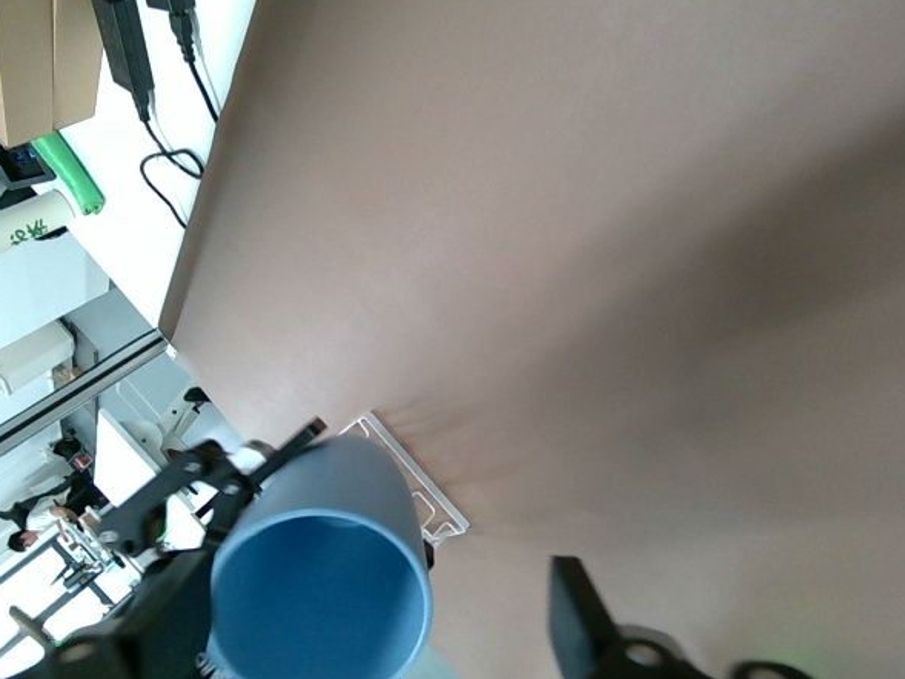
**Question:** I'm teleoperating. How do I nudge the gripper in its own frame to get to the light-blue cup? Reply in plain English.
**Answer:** The displacement from the fingertips to the light-blue cup in the end-effector frame is 36 mm to the left, 64 mm down and 100 mm forward.

